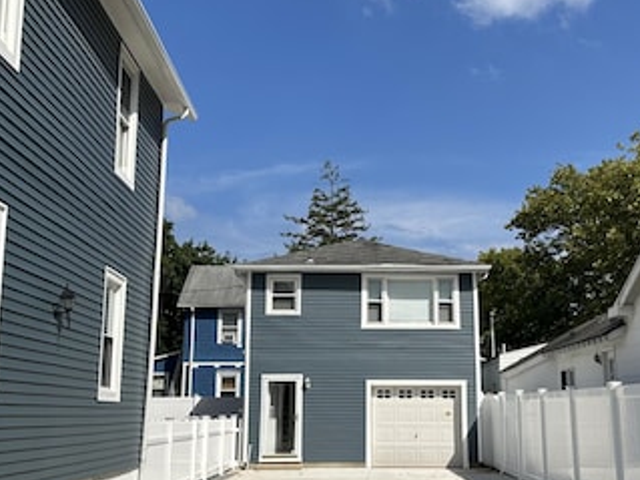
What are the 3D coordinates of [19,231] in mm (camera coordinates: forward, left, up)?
(7719, 2698, 70)

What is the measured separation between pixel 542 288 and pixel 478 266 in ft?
48.7

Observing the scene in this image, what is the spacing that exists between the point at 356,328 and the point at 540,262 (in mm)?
15944

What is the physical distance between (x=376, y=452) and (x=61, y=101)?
1415 cm

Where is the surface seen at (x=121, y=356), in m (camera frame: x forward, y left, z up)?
(10.95, 2.55, -1.51)

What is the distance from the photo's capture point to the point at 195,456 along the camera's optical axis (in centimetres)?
1515

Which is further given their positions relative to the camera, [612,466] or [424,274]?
[424,274]

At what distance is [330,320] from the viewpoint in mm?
21223

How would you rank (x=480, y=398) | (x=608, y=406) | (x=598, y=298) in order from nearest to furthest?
1. (x=608, y=406)
2. (x=480, y=398)
3. (x=598, y=298)

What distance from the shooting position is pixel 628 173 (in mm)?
28410

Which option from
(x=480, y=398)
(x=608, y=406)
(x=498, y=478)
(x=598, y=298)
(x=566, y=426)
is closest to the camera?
(x=608, y=406)

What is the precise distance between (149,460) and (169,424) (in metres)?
1.11

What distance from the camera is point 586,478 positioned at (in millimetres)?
11403

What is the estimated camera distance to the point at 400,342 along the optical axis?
823 inches

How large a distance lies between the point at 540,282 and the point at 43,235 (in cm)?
2853

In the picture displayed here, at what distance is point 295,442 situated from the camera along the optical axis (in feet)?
68.3

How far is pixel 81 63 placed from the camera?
9309 mm

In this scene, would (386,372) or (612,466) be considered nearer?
(612,466)

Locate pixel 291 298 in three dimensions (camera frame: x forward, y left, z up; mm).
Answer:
(21514, 695, -1502)

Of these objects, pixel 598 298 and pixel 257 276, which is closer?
pixel 257 276

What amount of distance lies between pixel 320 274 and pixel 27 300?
1388cm

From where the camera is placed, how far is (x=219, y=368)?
104 ft

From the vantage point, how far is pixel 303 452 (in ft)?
67.7
